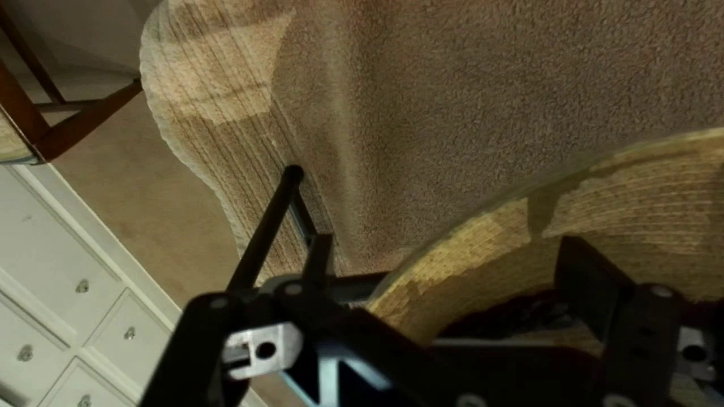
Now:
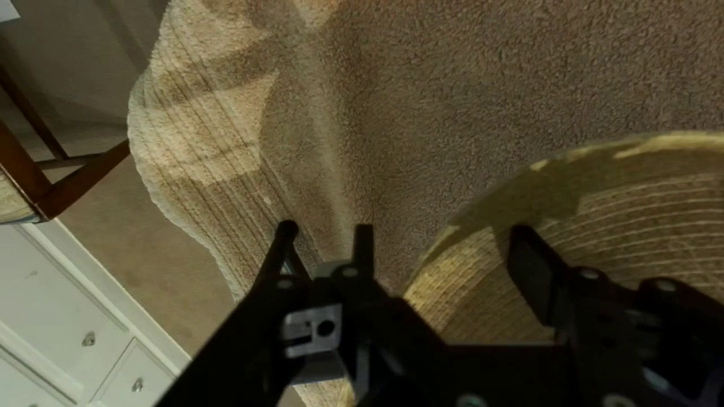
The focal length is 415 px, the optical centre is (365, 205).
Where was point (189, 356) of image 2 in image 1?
[180, 309]
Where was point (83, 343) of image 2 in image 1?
[77, 290]
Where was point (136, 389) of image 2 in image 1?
[128, 337]
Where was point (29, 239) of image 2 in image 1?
[23, 183]
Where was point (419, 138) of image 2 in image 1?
[429, 89]
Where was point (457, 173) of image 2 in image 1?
[462, 127]
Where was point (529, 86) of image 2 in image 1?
[539, 42]
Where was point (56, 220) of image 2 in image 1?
[51, 167]
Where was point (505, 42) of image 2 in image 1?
out of view
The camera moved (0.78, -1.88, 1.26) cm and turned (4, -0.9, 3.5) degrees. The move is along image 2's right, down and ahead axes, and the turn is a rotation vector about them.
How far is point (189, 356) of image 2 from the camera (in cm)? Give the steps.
Same point in image 1: (180, 309)
Lens distortion: small
Corrected for the turn = (180, 309) rotated by (-4, 0.9, -3.5) degrees = (192, 351)
Parallax in y = 351 − 356 = -5 px, too small to triangulate
Estimated depth ≈ 176.3 cm
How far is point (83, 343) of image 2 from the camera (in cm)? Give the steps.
Same point in image 1: (77, 290)
Lens distortion: small
Corrected for the turn = (77, 290) rotated by (-4, 0.9, -3.5) degrees = (88, 337)
Parallax in y = 337 − 343 = -6 px, too small to triangulate
Estimated depth ≈ 138.1 cm
